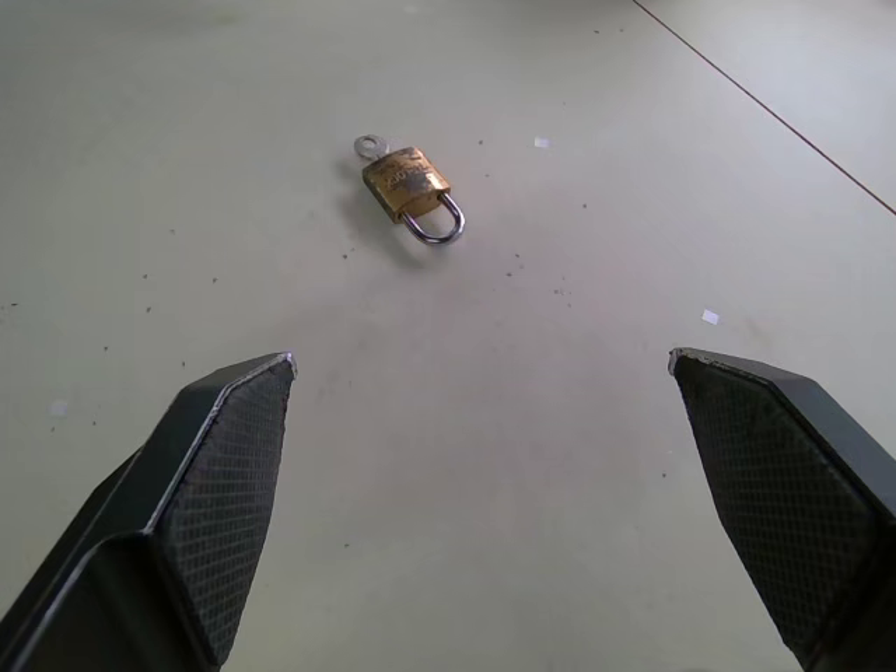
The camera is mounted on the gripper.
- I'm about to grab the brass padlock. How wide is it?
- roughly 24 mm
- Give me the range from the camera to the brass padlock.
- roughly 197 mm
